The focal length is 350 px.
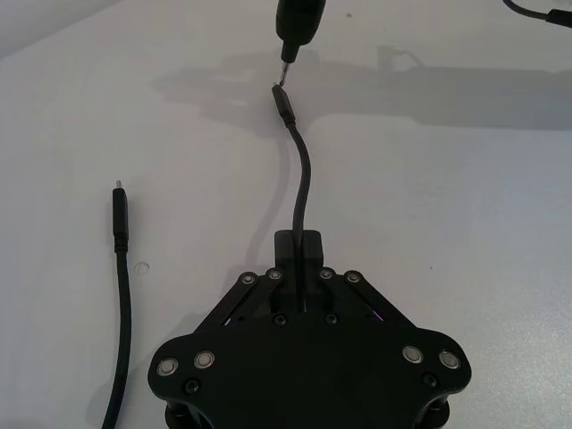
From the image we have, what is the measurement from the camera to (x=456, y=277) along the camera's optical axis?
0.17 meters

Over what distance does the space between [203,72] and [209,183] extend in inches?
3.77

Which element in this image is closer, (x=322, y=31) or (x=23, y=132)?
(x=23, y=132)

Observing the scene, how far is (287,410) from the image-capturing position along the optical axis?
3.23 inches

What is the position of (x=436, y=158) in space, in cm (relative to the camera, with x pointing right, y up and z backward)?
(8.7, 2.9, -20.4)

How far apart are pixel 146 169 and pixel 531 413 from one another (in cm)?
22.0

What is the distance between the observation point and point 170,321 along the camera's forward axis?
0.531 ft

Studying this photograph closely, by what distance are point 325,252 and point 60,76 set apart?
0.749ft

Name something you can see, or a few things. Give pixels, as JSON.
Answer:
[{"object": "data cable", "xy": [303, 191]}]

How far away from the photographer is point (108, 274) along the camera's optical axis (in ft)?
0.57

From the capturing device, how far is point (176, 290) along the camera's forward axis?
0.17 metres

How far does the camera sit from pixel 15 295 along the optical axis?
17.0 centimetres

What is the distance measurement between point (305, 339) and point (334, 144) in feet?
0.45

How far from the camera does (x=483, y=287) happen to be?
0.545 ft

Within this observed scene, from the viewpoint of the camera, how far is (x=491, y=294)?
6.47 inches

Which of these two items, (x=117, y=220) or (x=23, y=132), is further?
(x=23, y=132)

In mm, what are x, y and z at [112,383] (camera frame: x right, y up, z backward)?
(-74, -74, -148)

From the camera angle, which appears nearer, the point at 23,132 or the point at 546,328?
the point at 546,328
